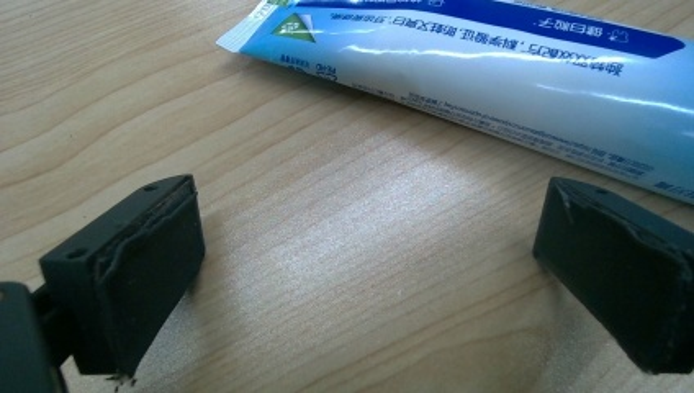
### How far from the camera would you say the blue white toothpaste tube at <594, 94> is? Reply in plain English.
8.6 centimeters from the camera.

